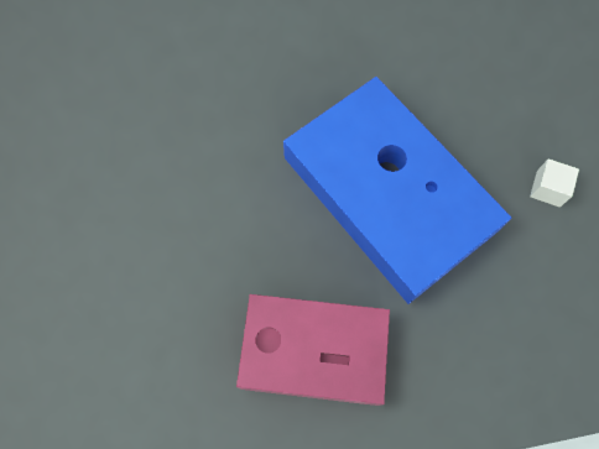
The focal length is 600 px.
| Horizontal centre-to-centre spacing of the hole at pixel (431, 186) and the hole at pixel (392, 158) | 0.044 meters |
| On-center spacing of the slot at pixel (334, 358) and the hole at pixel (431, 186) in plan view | 0.172 meters |
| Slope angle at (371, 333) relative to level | 0° |
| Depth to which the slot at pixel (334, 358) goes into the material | 0.008 meters |
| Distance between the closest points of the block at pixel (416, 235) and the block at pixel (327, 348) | 0.023 meters |
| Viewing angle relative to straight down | 19° |
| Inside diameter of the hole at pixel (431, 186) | 0.011 meters |
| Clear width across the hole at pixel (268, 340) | 0.021 meters |
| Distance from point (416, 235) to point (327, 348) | 0.122 meters |
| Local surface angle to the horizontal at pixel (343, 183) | 0° |
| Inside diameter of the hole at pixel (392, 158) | 0.027 meters |
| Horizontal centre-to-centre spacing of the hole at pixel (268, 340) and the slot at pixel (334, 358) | 0.056 meters |
